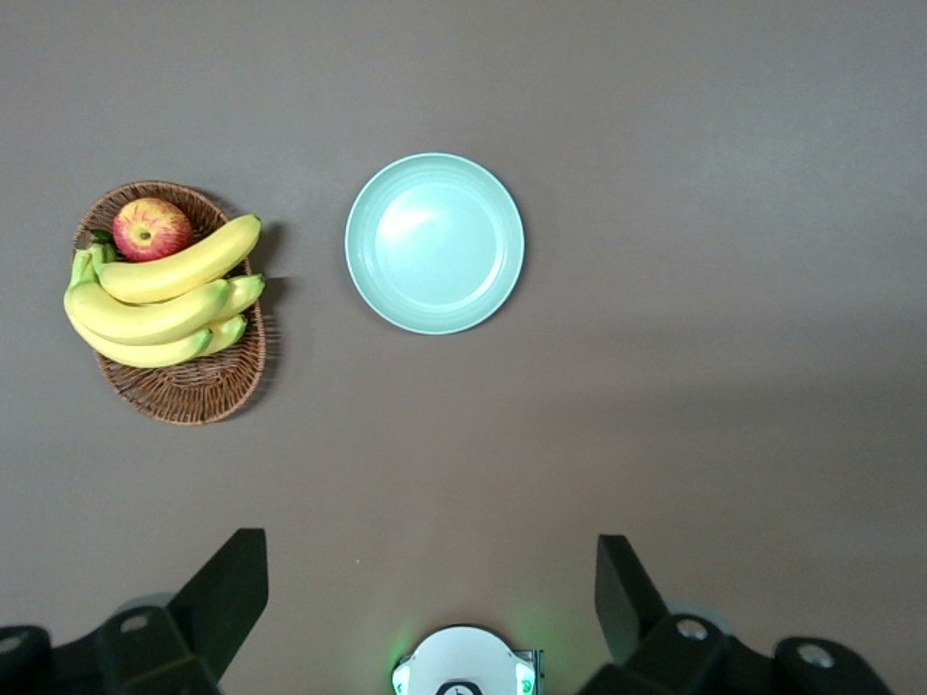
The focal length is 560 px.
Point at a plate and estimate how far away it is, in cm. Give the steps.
Position in the image: (436, 232)
Edge pixels: (434, 154), (434, 333)
Apparent size = 333 - 154 = 179 px
Real size: about 19.7 cm
Distance = focal length * real size / apparent size = 560 * 19.7 / 179 = 61.6 cm
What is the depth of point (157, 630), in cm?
10.2
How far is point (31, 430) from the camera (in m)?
0.702
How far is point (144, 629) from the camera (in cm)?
10.2
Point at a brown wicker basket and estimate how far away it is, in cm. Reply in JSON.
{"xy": [197, 391], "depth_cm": 67.6}
